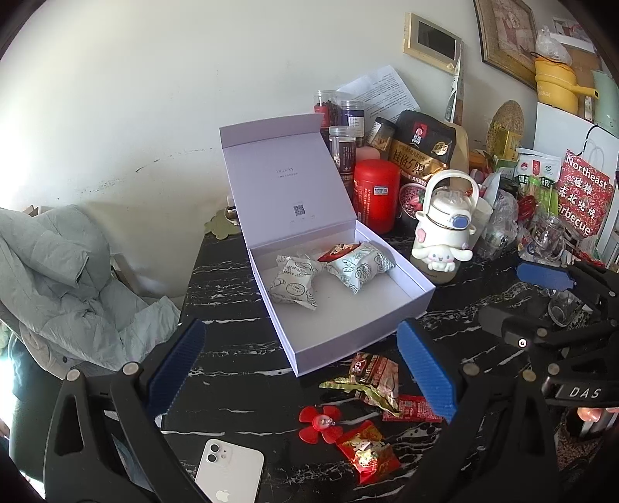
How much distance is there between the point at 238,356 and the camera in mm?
301

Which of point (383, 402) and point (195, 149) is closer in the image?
point (383, 402)

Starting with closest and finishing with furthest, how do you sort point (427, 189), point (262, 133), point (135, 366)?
point (135, 366) < point (427, 189) < point (262, 133)

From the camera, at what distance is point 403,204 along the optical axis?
1.659ft

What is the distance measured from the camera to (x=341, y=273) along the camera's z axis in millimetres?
393

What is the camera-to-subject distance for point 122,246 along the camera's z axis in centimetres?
68.3

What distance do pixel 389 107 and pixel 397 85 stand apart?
0.08m

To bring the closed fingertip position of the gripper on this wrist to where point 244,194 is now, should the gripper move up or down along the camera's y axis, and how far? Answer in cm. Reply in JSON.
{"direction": "up", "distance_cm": 13.4}

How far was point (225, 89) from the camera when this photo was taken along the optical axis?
1.607ft

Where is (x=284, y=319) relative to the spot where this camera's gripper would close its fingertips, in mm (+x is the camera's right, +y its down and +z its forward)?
(-26, 74, 219)

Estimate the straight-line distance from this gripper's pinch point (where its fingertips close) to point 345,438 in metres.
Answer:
0.17

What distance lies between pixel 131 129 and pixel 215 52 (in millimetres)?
318

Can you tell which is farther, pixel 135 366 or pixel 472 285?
pixel 472 285

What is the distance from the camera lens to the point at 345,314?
1.148 feet

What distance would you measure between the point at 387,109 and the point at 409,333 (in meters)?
0.63

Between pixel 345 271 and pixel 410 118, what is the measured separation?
15.76 inches

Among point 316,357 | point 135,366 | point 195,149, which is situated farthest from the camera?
point 195,149

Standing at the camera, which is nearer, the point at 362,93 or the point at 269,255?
the point at 269,255

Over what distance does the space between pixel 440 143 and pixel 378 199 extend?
18.1 cm

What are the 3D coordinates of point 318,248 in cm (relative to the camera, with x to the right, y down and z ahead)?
(3.1, 0.1, 46.7)

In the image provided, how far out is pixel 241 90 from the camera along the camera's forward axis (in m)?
0.50

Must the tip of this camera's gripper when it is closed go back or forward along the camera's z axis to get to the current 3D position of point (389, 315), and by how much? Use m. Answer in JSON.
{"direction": "forward", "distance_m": 0.151}

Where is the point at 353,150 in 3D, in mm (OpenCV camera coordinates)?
(111, -211, 476)

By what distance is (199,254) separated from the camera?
1.681 feet

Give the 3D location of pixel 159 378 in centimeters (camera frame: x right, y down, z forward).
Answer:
(-5.0, 4.6, 6.3)

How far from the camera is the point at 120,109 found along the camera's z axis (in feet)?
1.45

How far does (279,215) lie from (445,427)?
1.410ft
